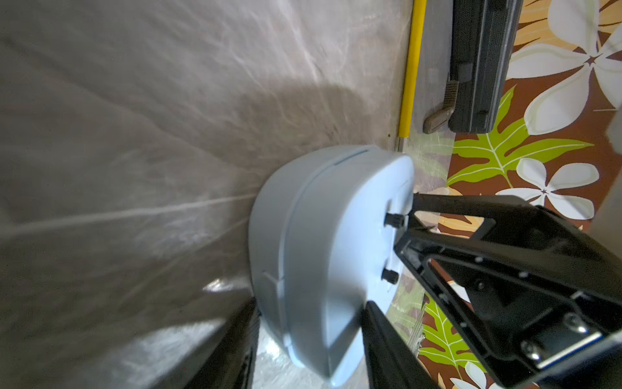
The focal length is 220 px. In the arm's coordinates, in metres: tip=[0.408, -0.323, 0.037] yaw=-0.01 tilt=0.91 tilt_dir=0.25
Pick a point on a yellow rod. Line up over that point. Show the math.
Yellow rod: at (411, 69)
Going straight down, the gripper lands at: (309, 316)
Offset right in the picture: about 0.150 m
Offset up in the picture: about 0.119 m
Picture right, in the arm's axes = (cos(yaw), sin(yaw)) = (cos(-0.01), sin(-0.01)) = (1.000, -0.010)
Picture up, in the arm's axes = (-sin(yaw), cos(yaw)) = (0.010, 1.000)
Move = offset right * picture right + offset up * picture up = 0.150 * (1.000, -0.010) + 0.119 * (0.010, 1.000) = (0.151, 0.117) m
Goal = tip + move = (0.408, -0.323) + (0.151, 0.117) = (0.559, -0.206) m
Distance to move = sqrt(0.151^2 + 0.117^2) = 0.191 m
Lined up before the move (within 0.02 m)? 0.191 >= 0.02, so no
